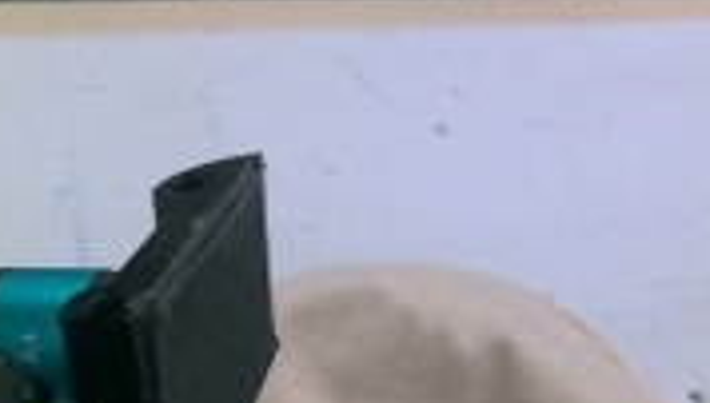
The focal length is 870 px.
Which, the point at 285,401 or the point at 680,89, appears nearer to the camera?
the point at 285,401

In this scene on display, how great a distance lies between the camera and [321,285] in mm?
199

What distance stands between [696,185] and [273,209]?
0.576 ft

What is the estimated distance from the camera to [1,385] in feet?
0.219

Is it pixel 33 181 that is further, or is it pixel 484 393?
pixel 33 181

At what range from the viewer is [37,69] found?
1.211ft

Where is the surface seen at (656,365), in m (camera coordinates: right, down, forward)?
(0.096, 0.052, 0.267)

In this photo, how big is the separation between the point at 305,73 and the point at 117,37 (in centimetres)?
8.6

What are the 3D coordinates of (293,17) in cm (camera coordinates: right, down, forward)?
(-3.0, -9.2, 43.5)

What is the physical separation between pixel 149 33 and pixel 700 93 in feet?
0.869

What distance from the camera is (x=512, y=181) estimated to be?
13.37 inches

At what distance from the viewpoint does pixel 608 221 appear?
0.324m

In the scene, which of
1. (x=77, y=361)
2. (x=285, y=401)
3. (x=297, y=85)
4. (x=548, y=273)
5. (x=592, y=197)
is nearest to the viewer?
(x=77, y=361)

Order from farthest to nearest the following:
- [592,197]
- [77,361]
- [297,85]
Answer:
[297,85] → [592,197] → [77,361]

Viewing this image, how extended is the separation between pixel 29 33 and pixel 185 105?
9.9 cm

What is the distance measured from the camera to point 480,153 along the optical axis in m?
0.353

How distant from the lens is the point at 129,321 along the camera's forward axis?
0.071m

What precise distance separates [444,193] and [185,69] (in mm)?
130

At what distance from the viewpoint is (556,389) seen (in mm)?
185

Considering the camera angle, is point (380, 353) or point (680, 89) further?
point (680, 89)

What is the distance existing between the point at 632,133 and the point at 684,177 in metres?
0.034

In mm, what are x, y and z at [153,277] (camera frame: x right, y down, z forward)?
(-17, 6, 77)

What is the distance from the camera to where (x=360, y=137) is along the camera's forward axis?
0.353m
